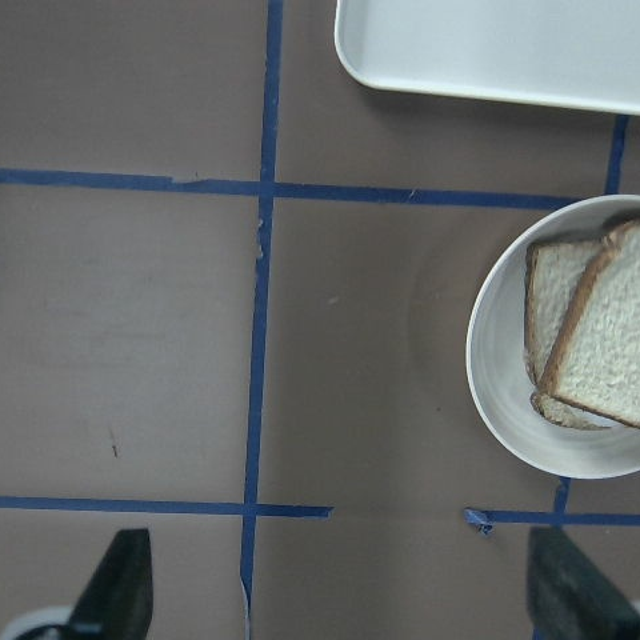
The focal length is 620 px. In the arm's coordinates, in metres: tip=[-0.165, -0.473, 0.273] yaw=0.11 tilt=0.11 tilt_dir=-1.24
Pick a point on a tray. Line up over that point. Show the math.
Tray: pixel (619, 56)
Spot straight below the gripper: (293, 318)
Gap right in the image ≈ 0.220 m
Gap up in the image ≈ 0.176 m
Image right, in the arm's axes = (cos(yaw), sin(yaw)) = (cos(0.11), sin(0.11)) = (0.994, 0.110)
Image up, in the arm's axes = (-sin(yaw), cos(yaw)) = (-0.110, 0.994)
Move = gap right · image right + gap up · image up = 0.220 · (0.994, 0.110) + 0.176 · (-0.110, 0.994) = (0.199, 0.199) m
Goal = tip + move = (-0.165, -0.473) + (0.199, 0.199) = (0.034, -0.274) m
Distance to move = √(0.199² + 0.199²) = 0.281 m
Lined up before moving (within 0.02 m)? 0.281 ≥ 0.02, so no
